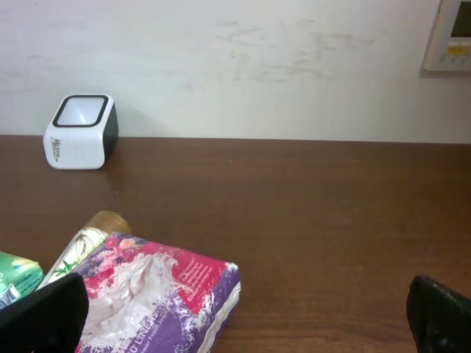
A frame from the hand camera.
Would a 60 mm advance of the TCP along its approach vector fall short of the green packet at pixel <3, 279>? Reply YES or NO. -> YES.
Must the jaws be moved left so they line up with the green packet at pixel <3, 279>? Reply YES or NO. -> YES.
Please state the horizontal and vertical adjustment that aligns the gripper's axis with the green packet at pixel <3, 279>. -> 207 mm left, 123 mm down.
